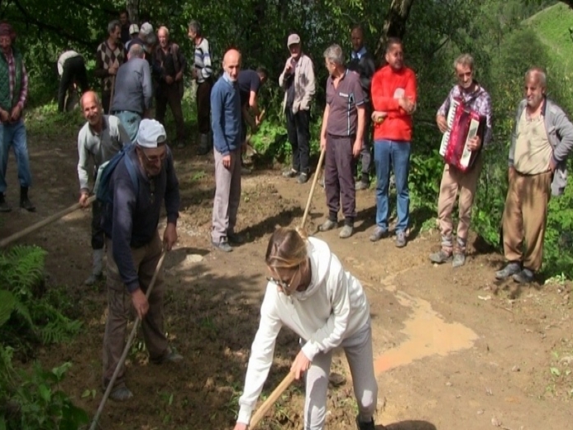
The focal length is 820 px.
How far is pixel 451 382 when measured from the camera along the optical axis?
6.50m

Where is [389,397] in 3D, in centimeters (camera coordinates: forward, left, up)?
(623, -79, -139)

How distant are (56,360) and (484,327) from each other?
3775 mm

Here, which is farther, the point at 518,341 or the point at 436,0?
the point at 436,0

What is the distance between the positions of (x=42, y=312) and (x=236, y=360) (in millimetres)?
1712

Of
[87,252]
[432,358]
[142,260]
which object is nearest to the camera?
[142,260]

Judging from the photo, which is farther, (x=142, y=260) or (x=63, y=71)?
(x=63, y=71)

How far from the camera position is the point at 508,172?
8.22 meters

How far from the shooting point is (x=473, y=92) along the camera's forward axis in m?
8.16

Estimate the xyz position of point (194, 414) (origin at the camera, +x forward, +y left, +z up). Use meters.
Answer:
(5.81, 0.65, -1.42)

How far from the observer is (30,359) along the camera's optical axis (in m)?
6.36

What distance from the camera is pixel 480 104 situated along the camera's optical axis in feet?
26.8

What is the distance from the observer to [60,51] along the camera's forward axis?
1871 cm

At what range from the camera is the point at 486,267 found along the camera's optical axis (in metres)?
8.57

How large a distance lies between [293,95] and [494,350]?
5116mm

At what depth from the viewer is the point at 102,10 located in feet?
59.1

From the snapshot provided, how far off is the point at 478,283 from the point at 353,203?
181cm

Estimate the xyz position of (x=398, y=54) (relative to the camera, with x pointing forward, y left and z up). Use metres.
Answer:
(8.75, -1.20, 1.73)

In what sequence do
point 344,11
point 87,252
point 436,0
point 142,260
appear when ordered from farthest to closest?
point 436,0, point 344,11, point 87,252, point 142,260

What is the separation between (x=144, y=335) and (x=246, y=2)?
24.9 ft

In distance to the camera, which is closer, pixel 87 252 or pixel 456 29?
pixel 87 252

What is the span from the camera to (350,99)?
915 centimetres

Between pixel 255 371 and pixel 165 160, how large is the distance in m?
1.92
